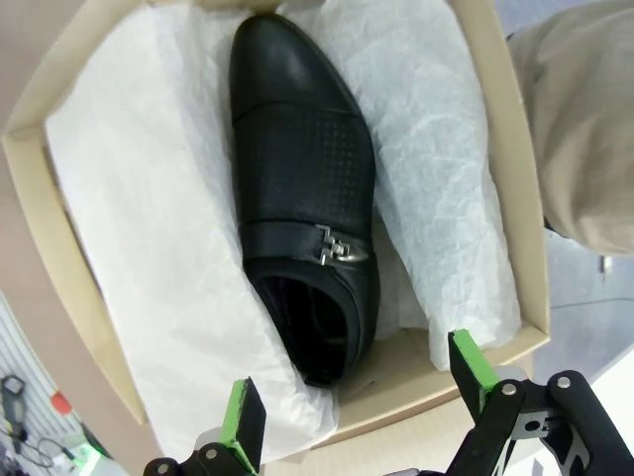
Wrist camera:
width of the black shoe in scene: 8.9cm.
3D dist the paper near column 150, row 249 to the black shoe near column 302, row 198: 12.0cm.
